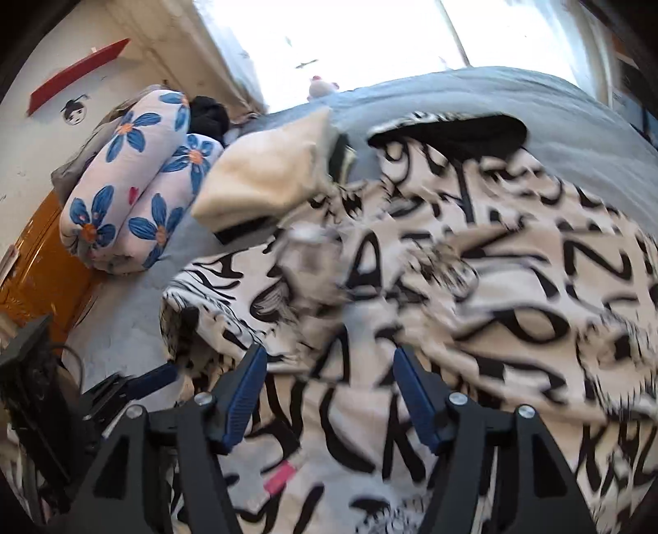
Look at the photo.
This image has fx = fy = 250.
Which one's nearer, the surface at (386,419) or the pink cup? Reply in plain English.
No pink cup in view, so I can't say.

